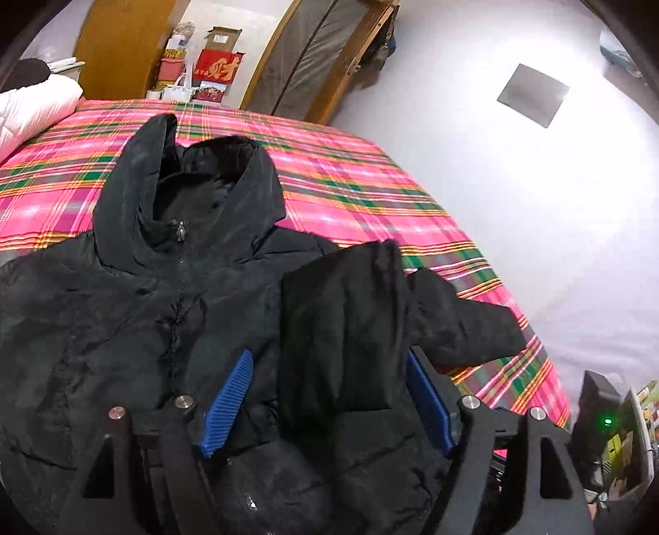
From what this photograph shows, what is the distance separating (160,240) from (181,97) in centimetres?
213.5

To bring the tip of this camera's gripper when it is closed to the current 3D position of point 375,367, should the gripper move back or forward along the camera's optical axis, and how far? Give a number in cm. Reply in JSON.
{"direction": "back", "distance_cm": 2.1}

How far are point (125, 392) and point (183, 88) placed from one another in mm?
2300

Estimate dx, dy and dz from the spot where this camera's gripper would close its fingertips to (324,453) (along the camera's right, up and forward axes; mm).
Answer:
(0, -100, 36)

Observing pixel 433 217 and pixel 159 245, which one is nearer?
pixel 159 245

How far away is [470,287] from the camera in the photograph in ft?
1.696

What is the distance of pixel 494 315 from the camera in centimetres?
45.1

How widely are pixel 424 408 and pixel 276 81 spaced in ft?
10.068

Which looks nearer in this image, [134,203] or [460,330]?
[134,203]

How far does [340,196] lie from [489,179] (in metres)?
1.070

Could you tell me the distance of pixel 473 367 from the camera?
14.23 inches

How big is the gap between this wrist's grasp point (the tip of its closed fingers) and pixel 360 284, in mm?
38

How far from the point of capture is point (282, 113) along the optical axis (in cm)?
247.8

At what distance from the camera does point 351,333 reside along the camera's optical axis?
12.0 cm

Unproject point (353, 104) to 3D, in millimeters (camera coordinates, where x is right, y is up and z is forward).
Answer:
(278, 1788, 2072)

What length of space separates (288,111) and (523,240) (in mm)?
2763

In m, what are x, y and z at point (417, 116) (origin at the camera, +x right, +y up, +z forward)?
(0.667, 1.201, 1.452)

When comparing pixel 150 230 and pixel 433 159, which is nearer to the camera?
pixel 150 230

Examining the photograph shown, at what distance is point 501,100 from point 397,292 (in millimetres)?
1684

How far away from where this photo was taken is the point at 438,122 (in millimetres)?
1316

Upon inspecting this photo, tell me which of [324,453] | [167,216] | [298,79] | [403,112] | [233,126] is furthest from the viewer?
[298,79]

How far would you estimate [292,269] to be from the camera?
0.910 ft

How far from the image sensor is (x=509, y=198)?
3.305 feet

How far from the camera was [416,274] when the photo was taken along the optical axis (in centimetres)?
37.2

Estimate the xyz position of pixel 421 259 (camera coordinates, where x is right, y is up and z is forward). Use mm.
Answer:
(209, 52, 523)

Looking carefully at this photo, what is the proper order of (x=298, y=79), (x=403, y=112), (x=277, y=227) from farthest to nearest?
(x=298, y=79), (x=403, y=112), (x=277, y=227)

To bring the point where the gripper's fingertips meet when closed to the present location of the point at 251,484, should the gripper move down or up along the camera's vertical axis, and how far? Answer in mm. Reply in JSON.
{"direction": "down", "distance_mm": 107}
